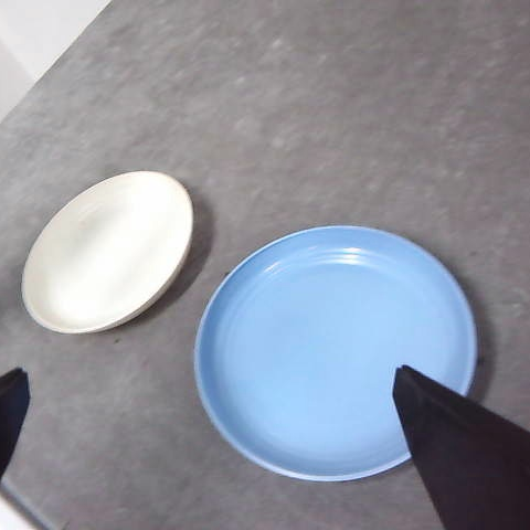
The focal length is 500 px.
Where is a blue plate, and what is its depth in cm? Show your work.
Location: (308, 328)
Edge pixels: (241, 453), (421, 249)
Span in pixels = sqrt((421 - 241)**2 + (453 - 249)**2) = 272 px
Physical span ~ 19.7 cm
Depth = focal length * physical span / span in pixels = 500 * 19.7 / 272 = 36.2 cm
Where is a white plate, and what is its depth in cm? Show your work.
Location: (109, 253)
Edge pixels: (33, 318), (183, 190)
Span in pixels = sqrt((183 - 33)**2 + (318 - 190)**2) = 197 px
Physical span ~ 19.7 cm
Depth = focal length * physical span / span in pixels = 500 * 19.7 / 197 = 50.0 cm
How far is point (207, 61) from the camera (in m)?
0.68
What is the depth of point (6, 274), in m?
0.59
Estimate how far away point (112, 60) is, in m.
0.79
